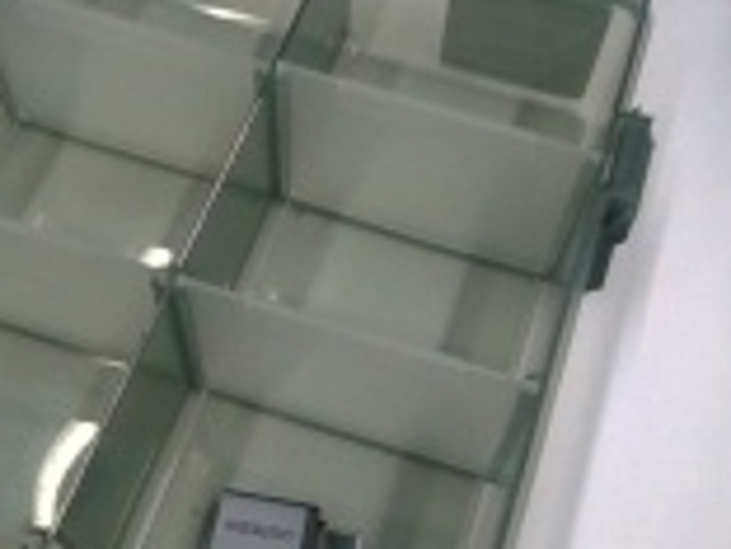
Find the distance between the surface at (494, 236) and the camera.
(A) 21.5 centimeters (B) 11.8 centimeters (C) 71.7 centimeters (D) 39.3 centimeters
(A) 21.5 centimeters
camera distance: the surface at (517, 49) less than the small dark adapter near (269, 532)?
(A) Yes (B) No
(B) No
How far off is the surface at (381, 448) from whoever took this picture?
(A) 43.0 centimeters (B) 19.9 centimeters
(B) 19.9 centimeters
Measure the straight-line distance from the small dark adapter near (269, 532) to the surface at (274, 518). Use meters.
0.003 meters
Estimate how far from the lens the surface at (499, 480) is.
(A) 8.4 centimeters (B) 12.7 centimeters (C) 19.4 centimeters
(C) 19.4 centimeters
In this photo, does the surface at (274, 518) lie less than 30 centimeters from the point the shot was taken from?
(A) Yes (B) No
(A) Yes
